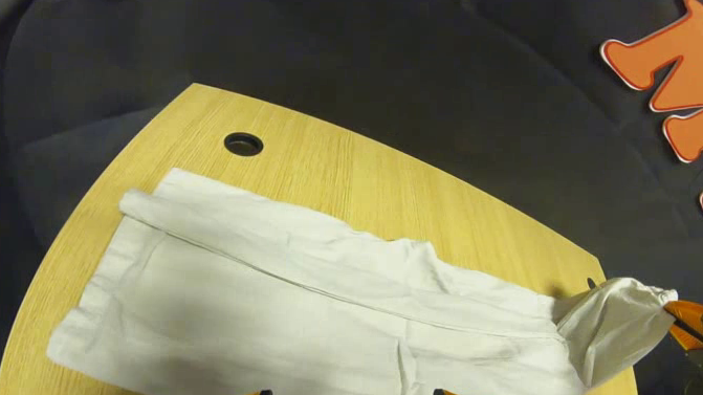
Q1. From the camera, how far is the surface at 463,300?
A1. about 417 mm

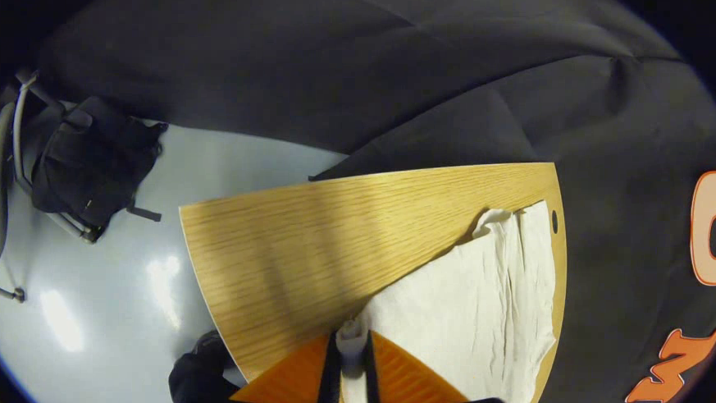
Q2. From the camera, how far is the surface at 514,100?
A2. about 467 mm

